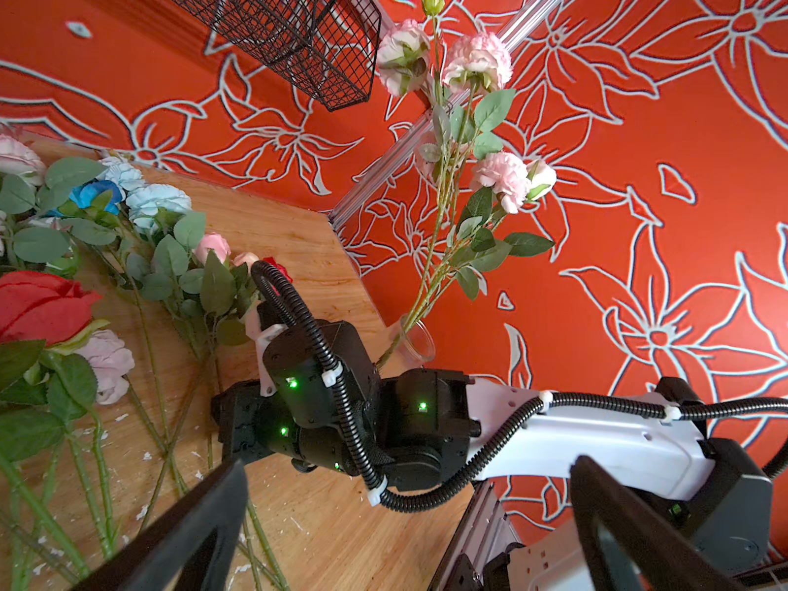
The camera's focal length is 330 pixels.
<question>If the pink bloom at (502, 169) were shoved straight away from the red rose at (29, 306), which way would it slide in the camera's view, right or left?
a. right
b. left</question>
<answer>a. right</answer>
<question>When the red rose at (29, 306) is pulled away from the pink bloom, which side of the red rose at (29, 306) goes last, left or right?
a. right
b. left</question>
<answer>a. right</answer>
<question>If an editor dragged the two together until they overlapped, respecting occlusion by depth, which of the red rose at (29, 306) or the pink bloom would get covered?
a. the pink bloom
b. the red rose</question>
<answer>a. the pink bloom</answer>
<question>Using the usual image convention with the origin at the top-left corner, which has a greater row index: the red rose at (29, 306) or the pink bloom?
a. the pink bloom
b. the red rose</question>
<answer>b. the red rose</answer>
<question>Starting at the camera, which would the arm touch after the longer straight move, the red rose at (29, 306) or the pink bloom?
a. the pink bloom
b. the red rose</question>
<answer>a. the pink bloom</answer>
